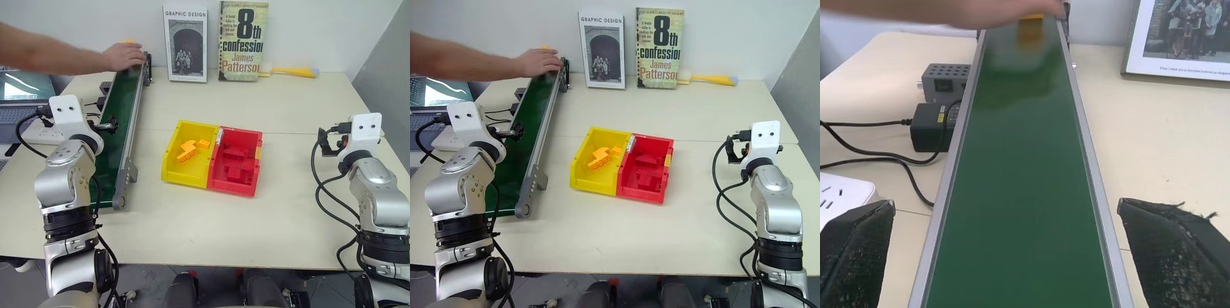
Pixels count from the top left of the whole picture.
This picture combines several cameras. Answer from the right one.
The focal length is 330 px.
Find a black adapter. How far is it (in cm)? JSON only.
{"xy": [931, 128], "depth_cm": 33.0}
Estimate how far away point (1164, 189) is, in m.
0.29
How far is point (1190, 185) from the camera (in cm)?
29.7
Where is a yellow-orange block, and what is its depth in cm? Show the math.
Location: (1030, 29)
Edge pixels: (1017, 31), (1042, 32)
Span in the image = √((1042 − 1017)² + (32 − 31)²) = 25 px
Real span ≈ 3.0 cm
Depth = focal length × real span ÷ span in the image = 330 × 3.0 ÷ 25 = 39.6 cm
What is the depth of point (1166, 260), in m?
0.08
